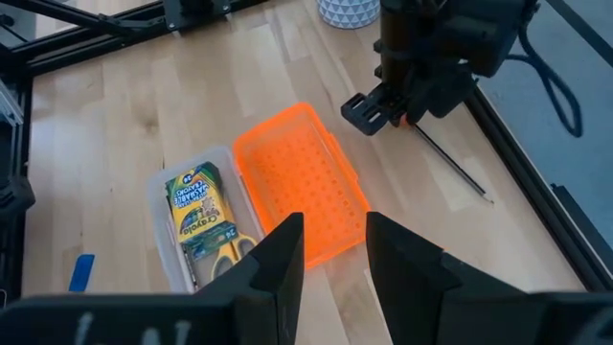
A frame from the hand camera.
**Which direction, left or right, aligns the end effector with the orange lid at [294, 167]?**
Left.

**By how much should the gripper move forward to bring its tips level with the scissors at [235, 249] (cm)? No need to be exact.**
~26 centimetres.

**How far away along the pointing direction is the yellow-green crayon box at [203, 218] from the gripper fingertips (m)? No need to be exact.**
~0.26 metres.

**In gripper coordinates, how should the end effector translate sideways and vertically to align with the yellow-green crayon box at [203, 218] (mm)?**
Left: 145 millimetres and down: 145 millimetres.

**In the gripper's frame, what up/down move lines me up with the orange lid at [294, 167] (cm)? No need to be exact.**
Down: 10 centimetres.

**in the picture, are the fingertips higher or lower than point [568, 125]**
Lower.

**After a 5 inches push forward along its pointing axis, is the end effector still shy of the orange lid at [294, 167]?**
Yep.

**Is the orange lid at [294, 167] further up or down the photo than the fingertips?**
Up.

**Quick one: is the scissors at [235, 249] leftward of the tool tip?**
Yep.

